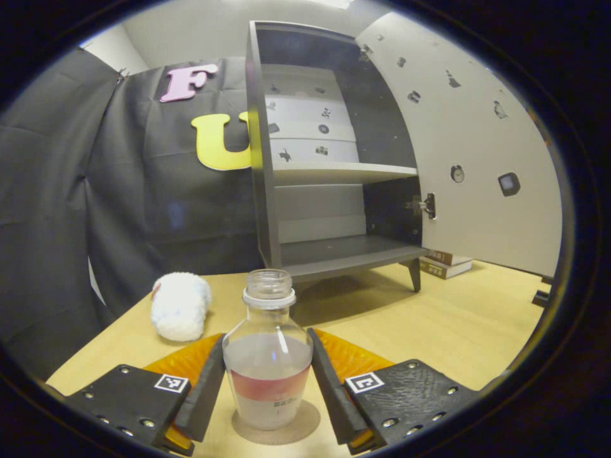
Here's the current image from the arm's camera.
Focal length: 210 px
[request] Given the surface at column 238, row 168 and the surface at column 223, row 367, return the one closer to the camera.
(A) the surface at column 223, row 367
(B) the surface at column 238, row 168
[reply] A
[request] Given the surface at column 359, row 90 and the surface at column 266, row 163, return the one closer to the camera.
(A) the surface at column 359, row 90
(B) the surface at column 266, row 163
[reply] B
[request] The surface at column 167, row 153 is how far from the camera?
(A) 44.5cm
(B) 64.7cm
(C) 30.6cm
(D) 94.0cm
[reply] B
[request] Depth of the surface at column 112, row 152 from the viewer?
(A) 88.4cm
(B) 31.9cm
(C) 53.1cm
[reply] C
[request] Find the depth of the surface at column 219, row 256.
(A) 74.6cm
(B) 123.3cm
(C) 45.1cm
(D) 203.9cm
[reply] A
